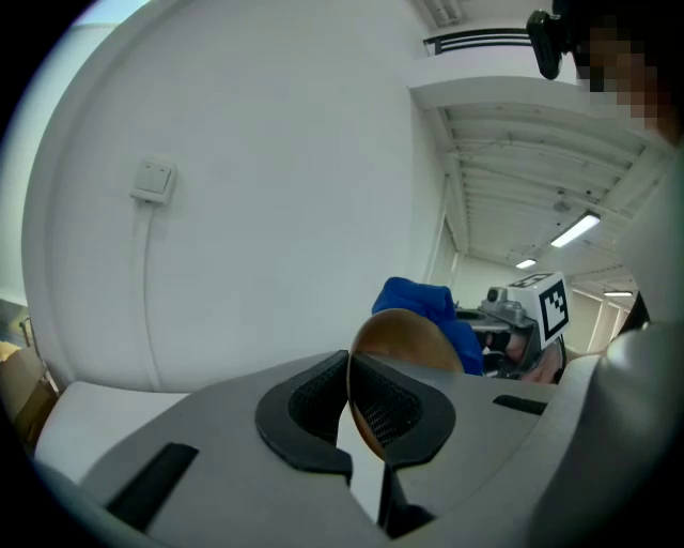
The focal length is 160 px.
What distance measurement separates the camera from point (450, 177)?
153.9cm

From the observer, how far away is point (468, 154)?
1.272m

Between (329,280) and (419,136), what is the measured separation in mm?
1198

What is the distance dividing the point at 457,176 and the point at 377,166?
5.046ft

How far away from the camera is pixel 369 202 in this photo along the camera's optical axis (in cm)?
69.3

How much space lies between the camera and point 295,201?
1.477 ft

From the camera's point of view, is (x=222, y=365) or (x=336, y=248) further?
(x=336, y=248)

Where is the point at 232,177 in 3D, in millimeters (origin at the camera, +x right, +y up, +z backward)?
(-275, 233, -312)

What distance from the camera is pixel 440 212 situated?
159.0 centimetres

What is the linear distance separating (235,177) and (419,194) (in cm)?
117.0

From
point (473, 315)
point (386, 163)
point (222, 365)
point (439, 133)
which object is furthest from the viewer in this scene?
point (439, 133)

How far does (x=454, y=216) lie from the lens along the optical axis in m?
2.444

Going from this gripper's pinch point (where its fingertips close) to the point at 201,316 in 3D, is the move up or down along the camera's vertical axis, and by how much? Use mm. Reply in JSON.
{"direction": "down", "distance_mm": 61}

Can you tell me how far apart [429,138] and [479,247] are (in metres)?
4.291

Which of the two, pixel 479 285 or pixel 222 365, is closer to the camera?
pixel 222 365

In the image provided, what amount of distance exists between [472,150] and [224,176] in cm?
216.0

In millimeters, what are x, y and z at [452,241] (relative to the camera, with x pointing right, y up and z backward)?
(2593, 762, -3457)

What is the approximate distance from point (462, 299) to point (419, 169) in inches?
172.21

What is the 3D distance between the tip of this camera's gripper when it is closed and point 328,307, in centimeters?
57.9

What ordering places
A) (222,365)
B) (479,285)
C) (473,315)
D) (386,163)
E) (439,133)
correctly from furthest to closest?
(479,285) > (439,133) > (386,163) > (222,365) > (473,315)

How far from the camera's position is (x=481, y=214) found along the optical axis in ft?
7.628

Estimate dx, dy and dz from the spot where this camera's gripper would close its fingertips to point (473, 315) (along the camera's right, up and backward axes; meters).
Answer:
(0.160, -0.002, -0.065)

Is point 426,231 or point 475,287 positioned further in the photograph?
point 475,287

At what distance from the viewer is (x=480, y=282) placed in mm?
3868

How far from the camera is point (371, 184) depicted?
672 mm

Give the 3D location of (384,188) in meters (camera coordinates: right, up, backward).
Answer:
(0.196, 0.423, -0.750)

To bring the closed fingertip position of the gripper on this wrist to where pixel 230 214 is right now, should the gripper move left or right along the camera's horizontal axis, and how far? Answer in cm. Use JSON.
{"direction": "left", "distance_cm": 29.2}
